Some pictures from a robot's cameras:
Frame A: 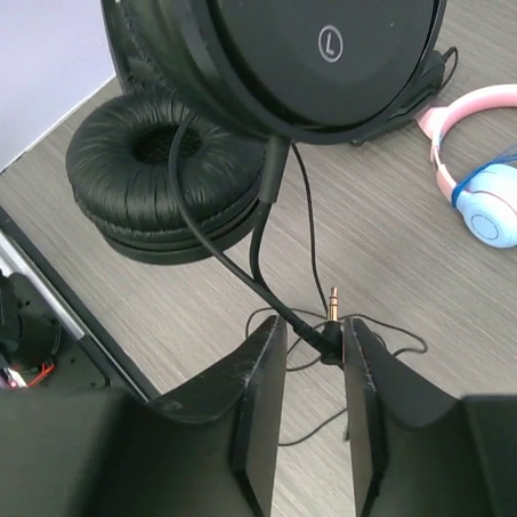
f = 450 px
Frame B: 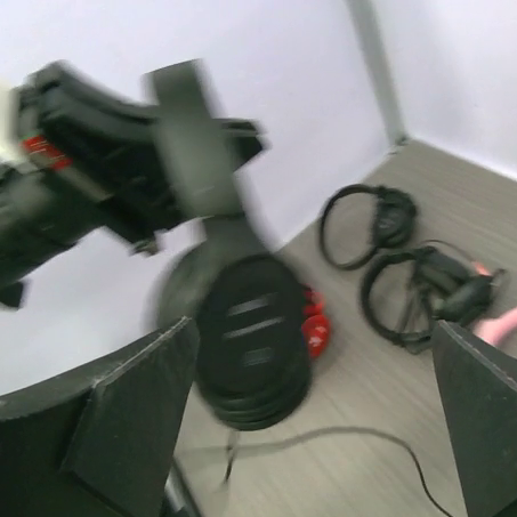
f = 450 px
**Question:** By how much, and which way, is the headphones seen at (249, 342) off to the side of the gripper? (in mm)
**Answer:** I'd say 28 mm left.

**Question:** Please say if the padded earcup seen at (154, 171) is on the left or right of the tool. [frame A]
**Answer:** Easy: left.

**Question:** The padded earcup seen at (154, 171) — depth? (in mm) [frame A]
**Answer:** Close to 145 mm.

